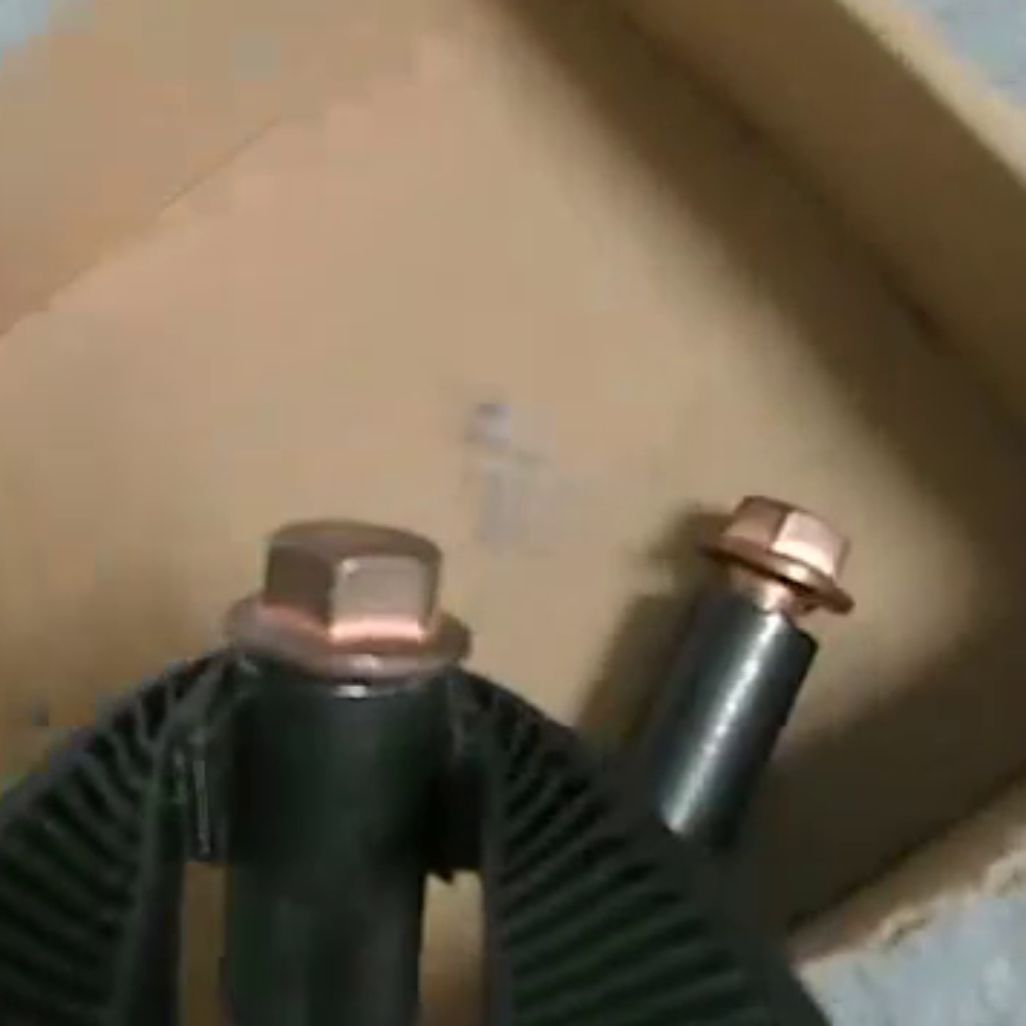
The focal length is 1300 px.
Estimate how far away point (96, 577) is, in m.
0.213
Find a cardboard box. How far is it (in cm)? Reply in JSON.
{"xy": [491, 197], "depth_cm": 21.7}
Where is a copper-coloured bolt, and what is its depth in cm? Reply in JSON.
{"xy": [344, 609], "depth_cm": 11.3}
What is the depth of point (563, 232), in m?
0.211
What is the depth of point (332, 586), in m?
0.113
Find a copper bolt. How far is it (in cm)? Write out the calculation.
Location: (779, 551)
Edge pixels: (730, 516), (853, 607)
Size in pixels = √((853 - 730)² + (607 - 516)²) = 153 px
Real size ≈ 1.9 cm
Depth = focal length × real size / size in pixels = 1300 × 1.9 / 153 = 16.1 cm
